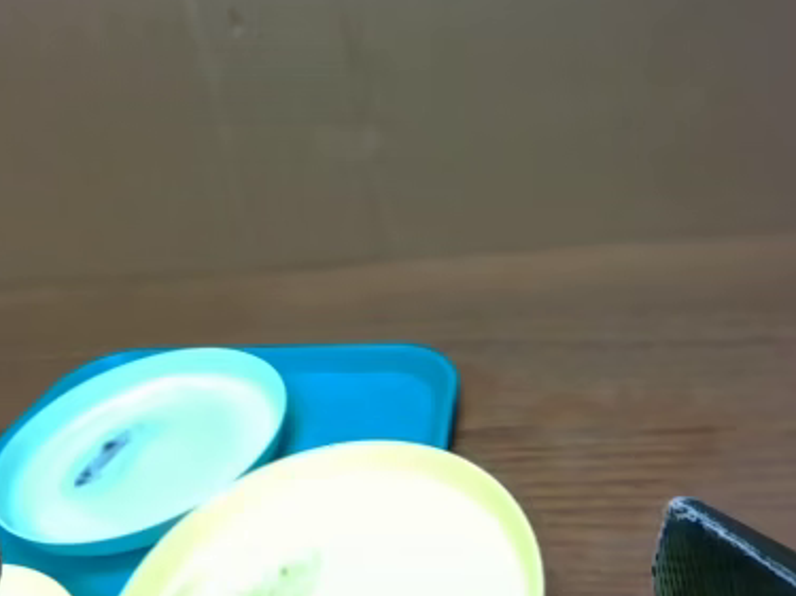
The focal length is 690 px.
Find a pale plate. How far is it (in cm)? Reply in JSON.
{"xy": [359, 561], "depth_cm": 31.9}
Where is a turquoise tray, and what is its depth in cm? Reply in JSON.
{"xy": [368, 391], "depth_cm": 44.8}
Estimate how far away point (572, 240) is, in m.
0.594
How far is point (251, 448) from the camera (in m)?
0.412
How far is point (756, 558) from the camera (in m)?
0.074
